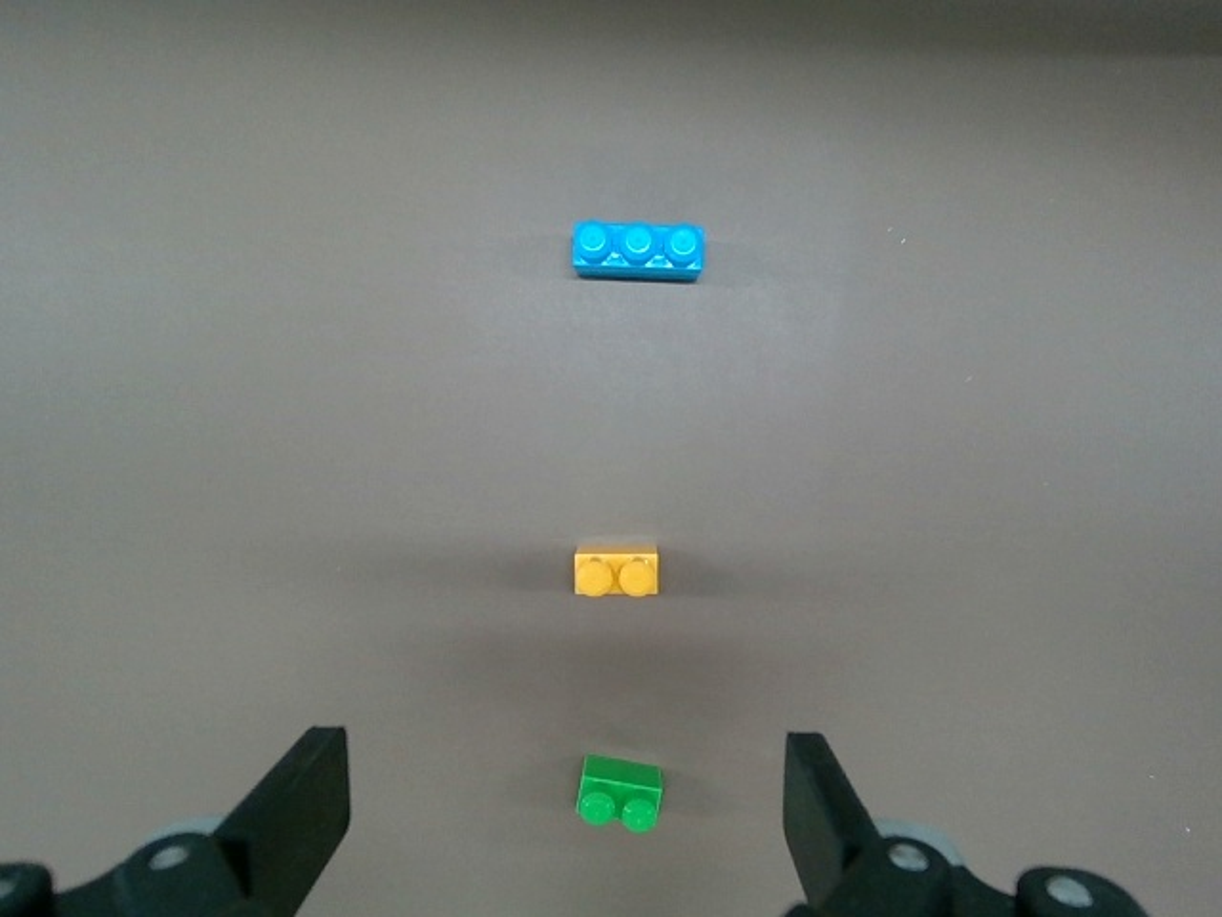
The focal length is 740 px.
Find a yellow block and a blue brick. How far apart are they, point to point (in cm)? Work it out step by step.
Yellow block: pixel (604, 568), depth ≈ 54.1 cm
Blue brick: pixel (608, 249), depth ≈ 52.5 cm
Offset across the image ≈ 22.8 cm
Depth offset = 54.1 - 52.5 = 1.6 cm
Distance = √(offset across the image² + depth offset²) = √(22.8² + 1.6²) = 22.9 cm
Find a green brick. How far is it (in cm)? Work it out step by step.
Location: (621, 791)
Opposite edges: (579, 787), (660, 801)
Size in the image = √((660 - 579)² + (801 - 787)²) = 82 px
Real size ≈ 6.2 cm
Depth = focal length × real size / size in the image = 740 × 6.2 / 82 = 56.0 cm
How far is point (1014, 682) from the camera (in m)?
0.59
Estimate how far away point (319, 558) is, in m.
0.59
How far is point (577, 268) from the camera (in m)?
0.54
